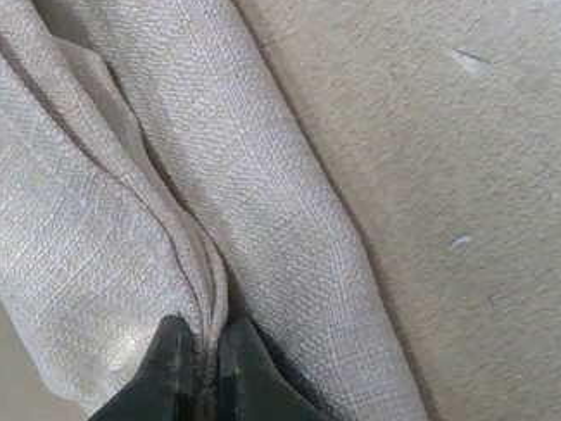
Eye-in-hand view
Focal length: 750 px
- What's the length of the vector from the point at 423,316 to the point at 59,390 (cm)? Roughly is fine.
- 8 cm
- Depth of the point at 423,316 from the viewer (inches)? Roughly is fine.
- 5 in
